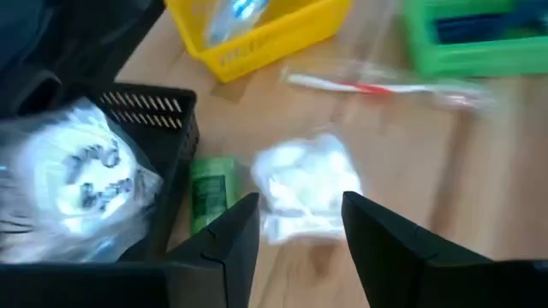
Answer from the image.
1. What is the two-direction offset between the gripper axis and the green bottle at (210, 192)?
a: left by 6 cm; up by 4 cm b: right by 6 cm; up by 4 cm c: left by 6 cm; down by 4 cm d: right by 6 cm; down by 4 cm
c: left by 6 cm; down by 4 cm
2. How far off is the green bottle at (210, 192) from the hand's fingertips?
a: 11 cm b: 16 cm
a: 11 cm
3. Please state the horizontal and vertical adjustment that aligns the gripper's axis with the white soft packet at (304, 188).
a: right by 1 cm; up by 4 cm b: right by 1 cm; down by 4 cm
b: right by 1 cm; down by 4 cm
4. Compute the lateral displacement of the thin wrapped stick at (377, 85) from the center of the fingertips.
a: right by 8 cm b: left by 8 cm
a: right by 8 cm
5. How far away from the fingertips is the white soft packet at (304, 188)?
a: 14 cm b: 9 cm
b: 9 cm
